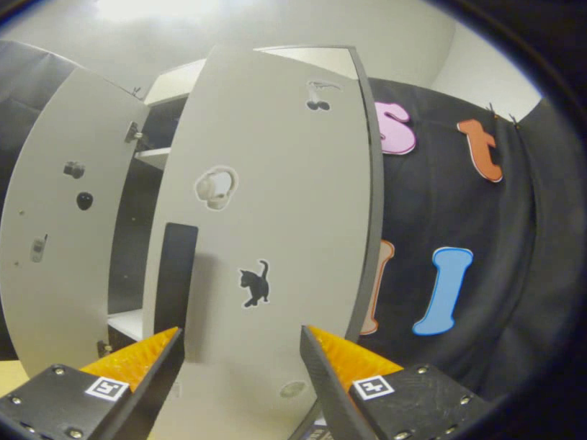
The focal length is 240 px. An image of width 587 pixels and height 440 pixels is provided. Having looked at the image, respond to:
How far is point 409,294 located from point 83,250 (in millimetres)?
828

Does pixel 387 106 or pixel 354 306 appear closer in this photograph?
pixel 354 306

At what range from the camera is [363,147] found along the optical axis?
304 mm

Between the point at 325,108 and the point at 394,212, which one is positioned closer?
the point at 325,108

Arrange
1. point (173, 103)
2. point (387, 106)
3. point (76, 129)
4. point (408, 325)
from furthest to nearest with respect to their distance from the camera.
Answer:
point (387, 106) → point (408, 325) → point (173, 103) → point (76, 129)

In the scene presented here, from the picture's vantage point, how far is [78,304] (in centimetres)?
28.1

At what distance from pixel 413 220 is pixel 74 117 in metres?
0.86

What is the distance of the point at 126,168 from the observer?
40.5cm

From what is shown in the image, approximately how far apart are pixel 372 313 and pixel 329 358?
59.1 cm

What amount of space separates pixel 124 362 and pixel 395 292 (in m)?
0.67

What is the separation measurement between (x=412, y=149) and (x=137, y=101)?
0.77 metres

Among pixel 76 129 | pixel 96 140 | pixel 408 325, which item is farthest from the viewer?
pixel 408 325

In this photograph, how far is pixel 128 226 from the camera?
1.445 feet

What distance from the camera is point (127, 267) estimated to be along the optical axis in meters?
0.44

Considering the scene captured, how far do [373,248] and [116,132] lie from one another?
0.55 meters

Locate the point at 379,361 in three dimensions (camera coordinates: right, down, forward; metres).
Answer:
(0.049, 0.078, 0.091)

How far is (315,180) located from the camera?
10.92 inches

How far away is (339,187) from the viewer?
286 millimetres

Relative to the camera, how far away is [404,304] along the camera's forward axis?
59.0 centimetres

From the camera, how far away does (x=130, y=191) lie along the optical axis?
437mm

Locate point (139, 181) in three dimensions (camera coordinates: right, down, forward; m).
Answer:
(-0.365, -0.116, 0.461)

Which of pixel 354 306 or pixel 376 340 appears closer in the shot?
pixel 354 306

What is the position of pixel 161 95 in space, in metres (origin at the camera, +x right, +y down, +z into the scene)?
(-0.301, -0.367, 0.429)
